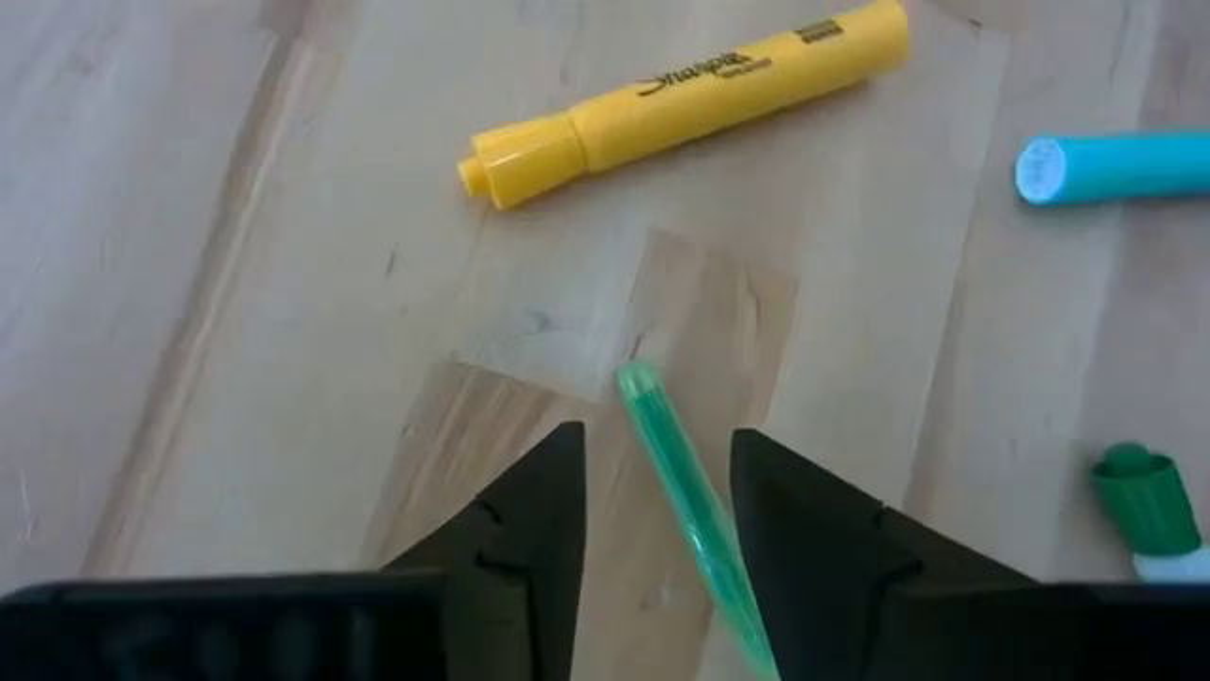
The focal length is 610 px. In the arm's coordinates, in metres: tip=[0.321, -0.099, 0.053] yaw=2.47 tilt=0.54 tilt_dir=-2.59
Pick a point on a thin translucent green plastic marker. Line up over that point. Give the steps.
Thin translucent green plastic marker: pixel (691, 511)
Going straight down, the gripper lands at: (622, 450)
Offset right in the picture ≈ 0.015 m
Offset up in the picture ≈ -0.015 m
Picture right, in the arm's axes = (cos(yaw), sin(yaw)) = (cos(2.47), sin(2.47)) = (-0.783, 0.622)
Picture up, in the arm's axes = (-sin(yaw), cos(yaw)) = (-0.622, -0.783)
Move = offset right × picture right + offset up × picture up = 0.015 × (-0.783, 0.622) + (-0.015) × (-0.622, -0.783) = (-0.002, 0.021) m
New position = tip + move = (0.321, -0.099) + (-0.002, 0.021) = (0.319, -0.078) m
Length of the move = √((-0.002)² + 0.021²) = 0.021 m
Lined up before the move (within 0.02 m)? 0.021 ≥ 0.02, so no
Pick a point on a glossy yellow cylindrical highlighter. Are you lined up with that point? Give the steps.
Glossy yellow cylindrical highlighter: pixel (685, 99)
Going straight down, the gripper lands at: (622, 450)
Offset right in the picture ≈ 0.012 m
Offset up in the picture ≈ 0.080 m
Picture right, in the arm's axes = (cos(yaw), sin(yaw)) = (cos(2.47), sin(2.47)) = (-0.783, 0.622)
Picture up, in the arm's axes = (-sin(yaw), cos(yaw)) = (-0.622, -0.783)
Move = offset right × picture right + offset up × picture up = 0.012 × (-0.783, 0.622) + 0.080 × (-0.622, -0.783) = (-0.059, -0.055) m
New position = tip + move = (0.321, -0.099) + (-0.059, -0.055) = (0.262, -0.154) m
Length of the move = √((-0.059)² + (-0.055)²) = 0.081 m
Lined up (within 0.02 m)? 0.081 ≥ 0.02, so no
